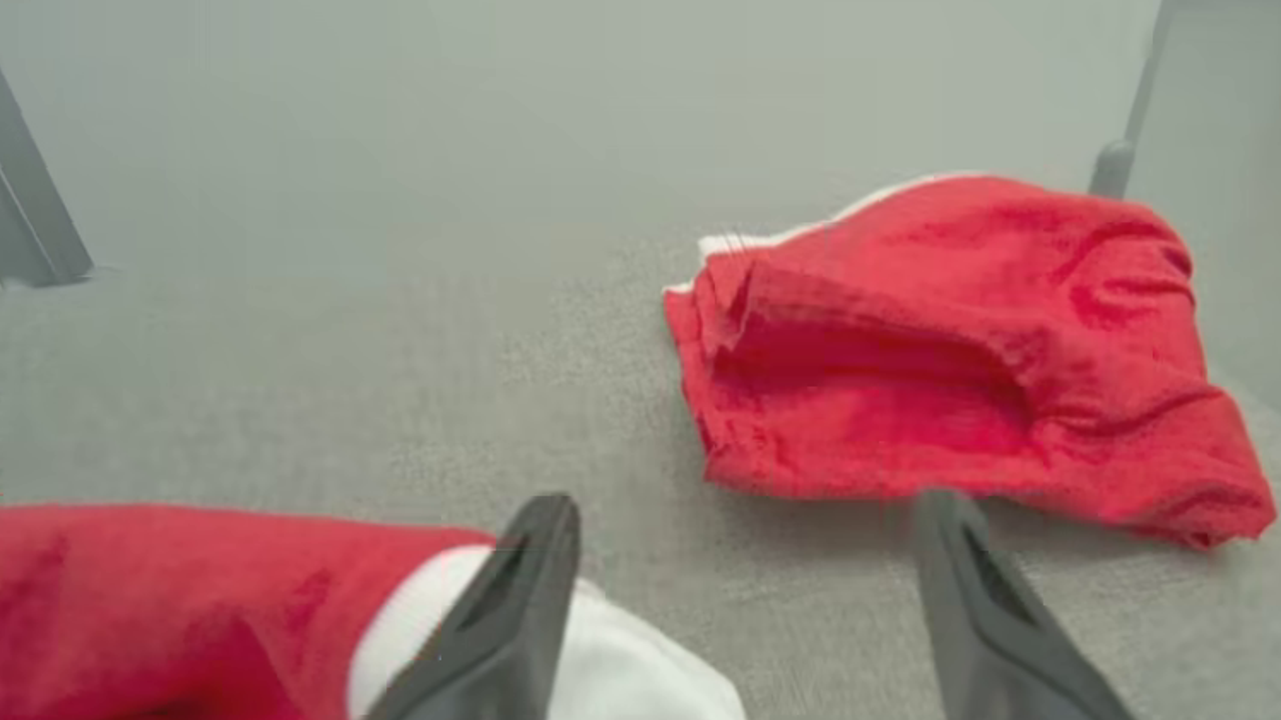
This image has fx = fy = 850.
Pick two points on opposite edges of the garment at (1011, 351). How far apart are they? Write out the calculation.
Physical size ≈ 17.4 cm
Edges: (666, 310), (1206, 375)
Size in pixels = sqrt((1206 - 666)^2 + (375 - 310)^2) = 544 px
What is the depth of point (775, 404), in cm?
21.6
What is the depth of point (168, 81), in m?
0.596
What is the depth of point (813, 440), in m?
0.210
